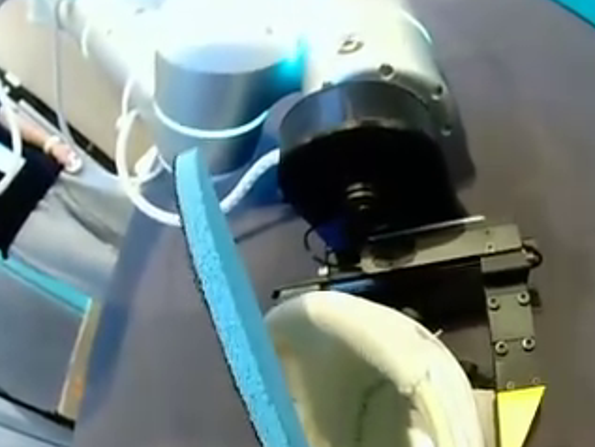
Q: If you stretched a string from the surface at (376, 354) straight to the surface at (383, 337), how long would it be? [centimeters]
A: 0.5 centimeters
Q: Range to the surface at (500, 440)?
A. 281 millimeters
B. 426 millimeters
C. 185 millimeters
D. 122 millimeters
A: D
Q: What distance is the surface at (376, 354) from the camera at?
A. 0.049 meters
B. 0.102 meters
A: B
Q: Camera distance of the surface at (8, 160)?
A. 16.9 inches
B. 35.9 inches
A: B
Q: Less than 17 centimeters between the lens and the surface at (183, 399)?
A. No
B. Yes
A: A
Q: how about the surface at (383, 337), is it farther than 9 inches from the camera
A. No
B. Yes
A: A
